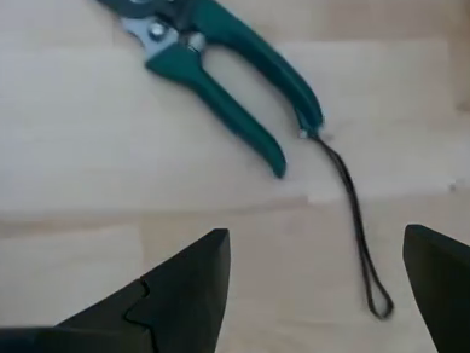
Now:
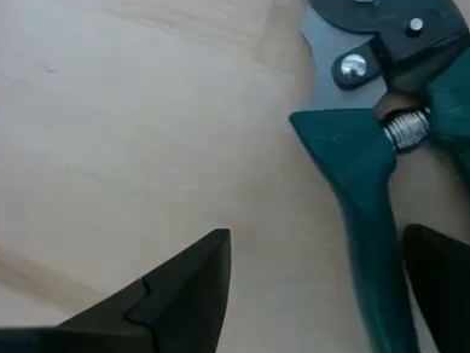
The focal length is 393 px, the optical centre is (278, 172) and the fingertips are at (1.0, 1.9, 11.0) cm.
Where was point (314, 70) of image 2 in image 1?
[140, 40]
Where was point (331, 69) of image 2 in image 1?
[148, 35]
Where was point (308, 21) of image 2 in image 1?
[124, 22]
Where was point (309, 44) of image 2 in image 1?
[132, 27]
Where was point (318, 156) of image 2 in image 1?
[165, 74]
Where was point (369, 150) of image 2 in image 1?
[186, 58]
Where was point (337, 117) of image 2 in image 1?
[165, 52]
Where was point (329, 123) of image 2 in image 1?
[162, 57]
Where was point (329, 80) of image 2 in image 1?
[150, 41]
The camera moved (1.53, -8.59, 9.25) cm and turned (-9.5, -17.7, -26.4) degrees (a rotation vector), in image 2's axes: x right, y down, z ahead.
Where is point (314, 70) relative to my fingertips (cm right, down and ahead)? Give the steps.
Match in image 1: (140, 40)
Lens distortion: small
Corrected for the turn = (140, 40) rotated by (9.5, 17.7, 26.4) degrees = (347, -53)
Parallax in y = -53 − 70 = -123 px
Pixels from centre = -53 − 172 = -225 px
Depth = (focal length × move down − pixels from centre × move ahead) ÷ parallax = (393 × (-8.59) − (-225) × 9.25) ÷ (-123) = (-3375.87 − (-2081.25)) ÷ (-123) = -1294.62 ÷ (-123) = 10.5 cm
Right of the camera = (x − centre x) × depth ÷ focal length = (314 − 278) × 10.5 ÷ 393 = 1.0 cm
Down from the camera = (y − centre y) × depth ÷ focal length = (70 − 172) × 10.5 ÷ 393 = -2.7 cm
From the fingertips = (right, down, depth) − fingertips = (1.0, -2.7, 10.5) − (1.0, 1.9, 11.0) = (0.0, -4.6, -0.5) cm
If I closed now, would that point be between the fingertips? no
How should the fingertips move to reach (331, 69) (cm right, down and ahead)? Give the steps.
Match in image 1: (148, 35)
Lens distortion: small
Corrected for the turn = (148, 35) rotated by (9.5, 17.7, 26.4) degrees = (357, -56)
Parallax in y = -56 − 69 = -125 px
Pixels from centre = -56 − 172 = -228 px
Depth = (focal length × move down − pixels from centre × move ahead) ÷ parallax = (393 × (-8.59) − (-228) × 9.25) ÷ (-125) = (-3375.87 − (-2109)) ÷ (-125) = -1266.87 ÷ (-125) = 10.1 cm
Right of the camera = (x − centre x) × depth ÷ focal length = (331 − 278) × 10.1 ÷ 393 = 1.4 cm
Down from the camera = (y − centre y) × depth ÷ focal length = (69 − 172) × 10.1 ÷ 393 = -2.6 cm
From the fingertips = (right, down, depth) − fingertips = (1.4, -2.6, 10.1) − (1.0, 1.9, 11.0) = (0.4, -4.5, -0.9) cm
If I closed now, would that point be between the fingertips? no
